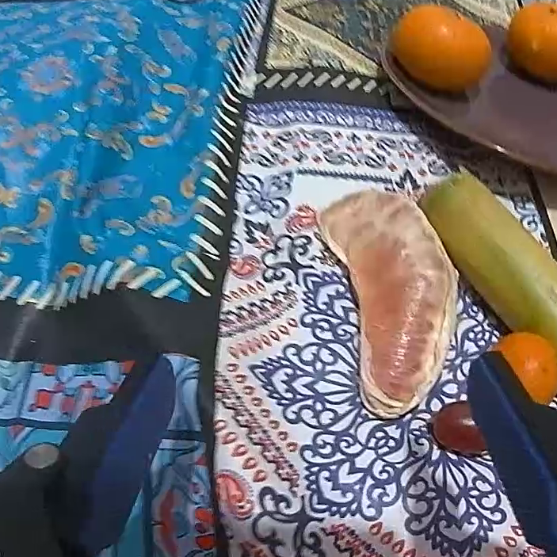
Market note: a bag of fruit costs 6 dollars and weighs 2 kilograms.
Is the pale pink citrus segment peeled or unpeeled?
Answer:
Peeled
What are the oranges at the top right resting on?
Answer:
A dark purplish plate
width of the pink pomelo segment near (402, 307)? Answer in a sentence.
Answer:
For the pink pomelo segment near (402, 307), the width is 44 mm.
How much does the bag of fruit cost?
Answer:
The bag of fruit costs 6 dollars.
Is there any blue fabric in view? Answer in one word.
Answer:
Yes
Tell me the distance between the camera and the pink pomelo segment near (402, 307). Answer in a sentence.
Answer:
From the viewpoint of this photo, the pink pomelo segment near (402, 307) is 191 mm away.
